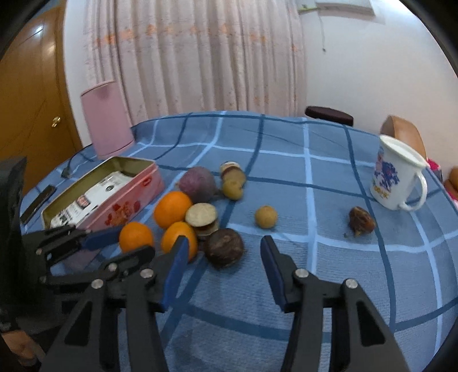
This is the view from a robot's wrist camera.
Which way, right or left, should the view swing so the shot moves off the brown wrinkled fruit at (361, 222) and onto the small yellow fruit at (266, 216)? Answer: left
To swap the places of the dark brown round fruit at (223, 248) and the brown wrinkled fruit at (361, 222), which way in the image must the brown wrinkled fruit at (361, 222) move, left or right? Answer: left
